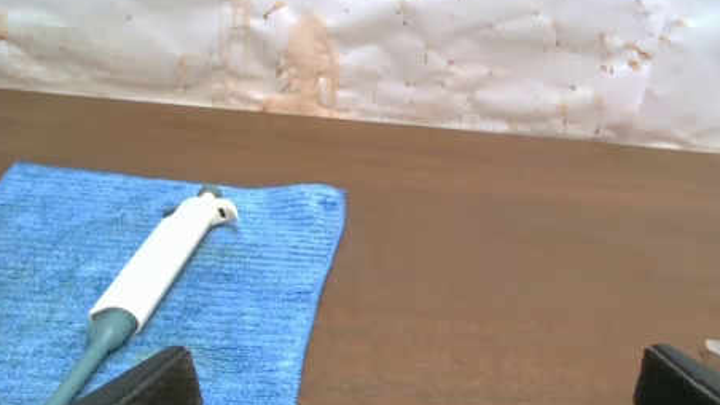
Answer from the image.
How far would the fingers have to move in a straight line to touch the blue cloth near (13, 265)?
Answer: 37.1cm
